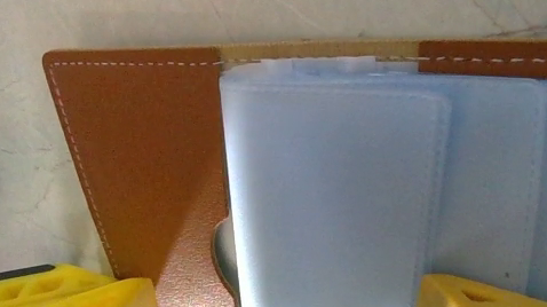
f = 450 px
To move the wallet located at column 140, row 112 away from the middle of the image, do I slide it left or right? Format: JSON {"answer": "left"}
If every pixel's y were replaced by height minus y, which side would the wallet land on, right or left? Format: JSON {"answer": "left"}
